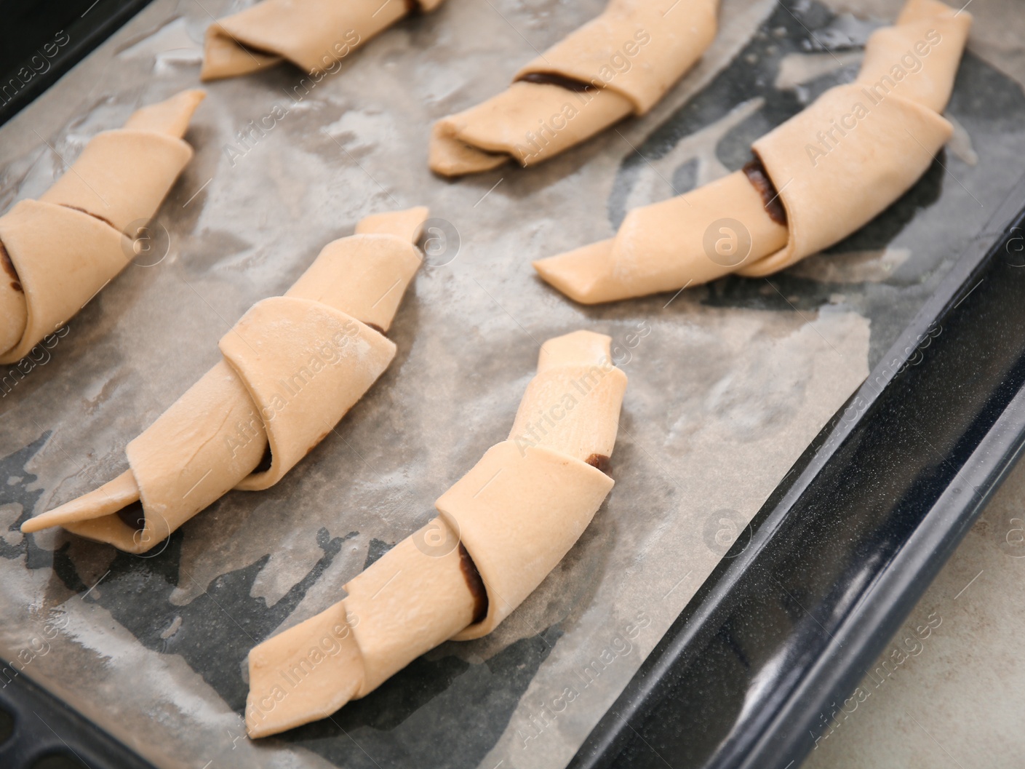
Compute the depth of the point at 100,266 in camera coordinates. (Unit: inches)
I'd say 10.5 in.

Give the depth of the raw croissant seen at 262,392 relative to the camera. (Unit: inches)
Close to 9.5 in.

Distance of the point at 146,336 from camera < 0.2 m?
No.

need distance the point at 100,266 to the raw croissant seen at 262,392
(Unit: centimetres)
6.5 cm

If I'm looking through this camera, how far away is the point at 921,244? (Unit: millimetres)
285 mm, roughly.

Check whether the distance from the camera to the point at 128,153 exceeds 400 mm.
No.

